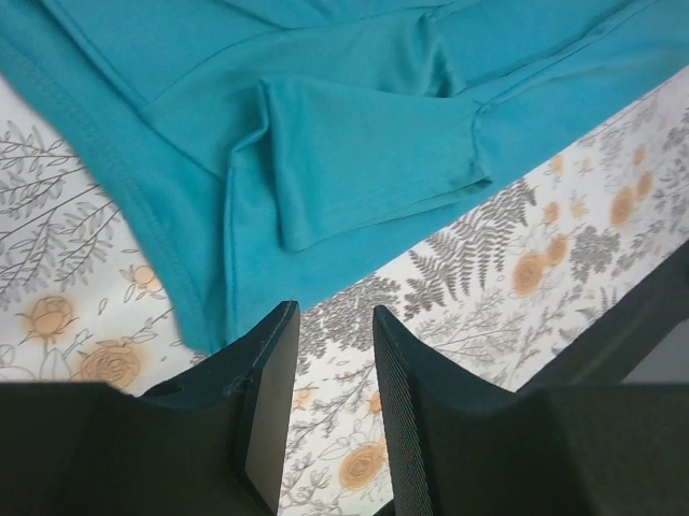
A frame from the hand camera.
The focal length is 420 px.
Prompt: Of the two, the point at (393, 137) and the point at (444, 314), which is closest to the camera?
Response: The point at (393, 137).

Prompt: I'm checking: the point at (367, 340) further than 0.5 m from the camera? Reply YES or NO.
Response: NO.

Prompt: Find the depth of the point at (343, 347).
Response: 0.289 m.

Prompt: i need the depth for the point at (194, 91)
Response: 0.196 m.

Prompt: does the point at (287, 166) sit further than 0.28 m away from the lens
Reply YES or NO.
Response: NO.

Prompt: Distance of the point at (194, 91) relative to the point at (367, 340)?
Response: 0.190 m.

Prompt: Camera distance of the point at (31, 321)?
Response: 0.194 m.

